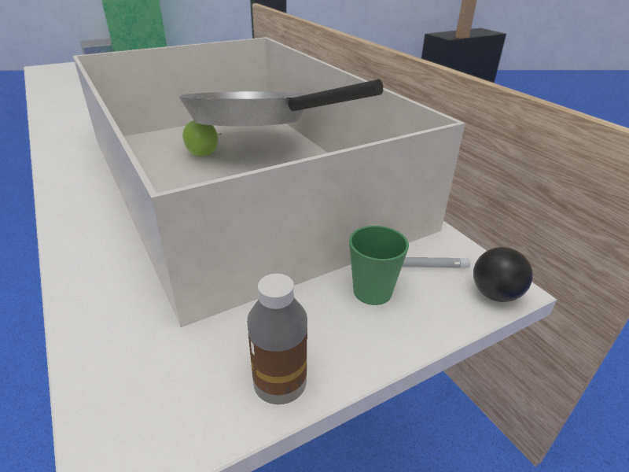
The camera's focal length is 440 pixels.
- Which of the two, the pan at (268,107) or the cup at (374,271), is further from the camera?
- the pan
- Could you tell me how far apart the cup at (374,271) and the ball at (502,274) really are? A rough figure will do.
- 15 centimeters
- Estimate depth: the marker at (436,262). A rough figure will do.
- 59 centimeters
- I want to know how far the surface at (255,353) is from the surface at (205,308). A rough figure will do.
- 14 centimeters
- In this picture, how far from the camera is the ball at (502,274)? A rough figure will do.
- 50 centimeters
